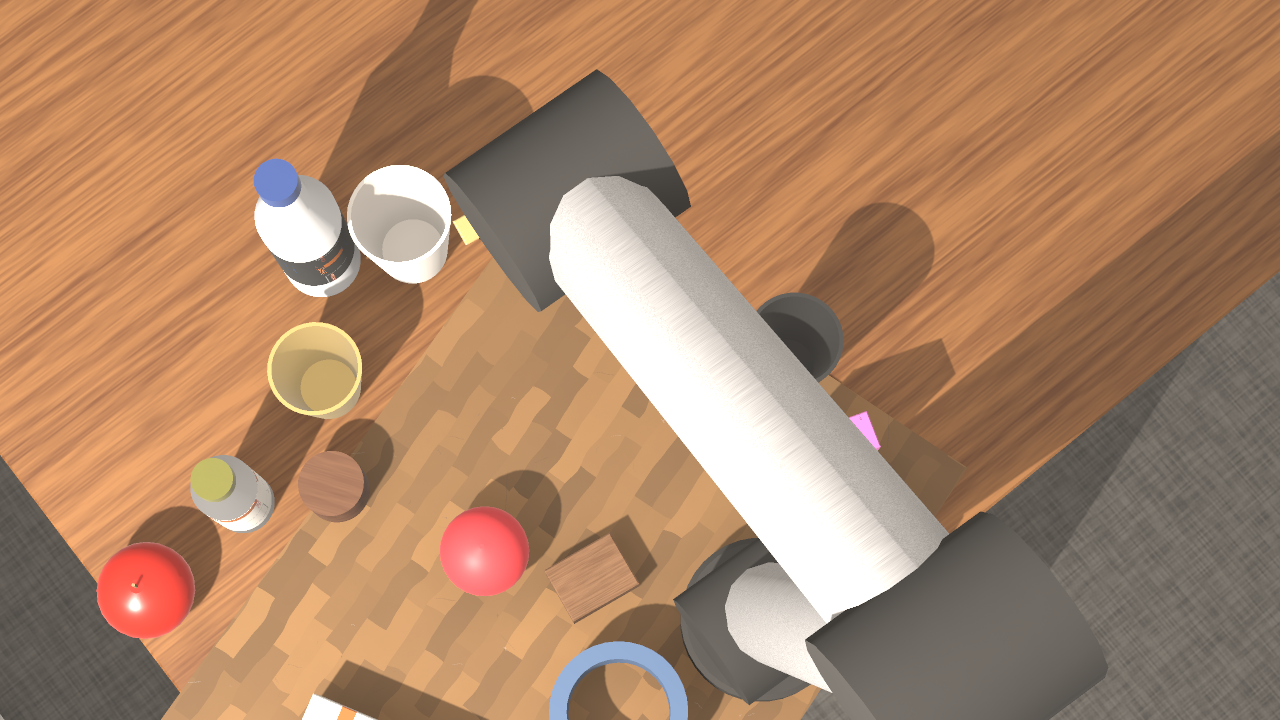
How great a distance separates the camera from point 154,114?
5.778 ft

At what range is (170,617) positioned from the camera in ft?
5.366

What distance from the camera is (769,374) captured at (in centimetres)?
107.0

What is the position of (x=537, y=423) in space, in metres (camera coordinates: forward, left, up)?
(1.713, 0.079, -0.049)

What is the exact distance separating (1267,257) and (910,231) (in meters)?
0.280

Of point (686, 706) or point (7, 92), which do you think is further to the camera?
point (7, 92)

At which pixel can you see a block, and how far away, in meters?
(592, 578), 1.666 meters

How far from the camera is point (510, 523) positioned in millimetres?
1645

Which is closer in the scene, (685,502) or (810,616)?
(810,616)

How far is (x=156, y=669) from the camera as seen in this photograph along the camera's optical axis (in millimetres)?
2401

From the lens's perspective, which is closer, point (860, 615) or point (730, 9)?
point (860, 615)

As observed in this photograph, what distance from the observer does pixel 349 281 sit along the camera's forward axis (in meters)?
1.727

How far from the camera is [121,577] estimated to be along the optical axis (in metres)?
1.627

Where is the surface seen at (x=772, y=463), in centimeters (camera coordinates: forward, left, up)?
(104.1, -6.2, -4.8)

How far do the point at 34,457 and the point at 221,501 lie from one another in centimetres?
20.9

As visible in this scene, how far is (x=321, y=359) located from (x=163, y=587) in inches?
8.48

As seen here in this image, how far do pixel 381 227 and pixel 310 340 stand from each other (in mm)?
111

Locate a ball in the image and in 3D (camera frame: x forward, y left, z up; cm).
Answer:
(484,551), at (162.7, 11.4, -14.0)

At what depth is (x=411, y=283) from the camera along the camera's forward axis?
1.735 m
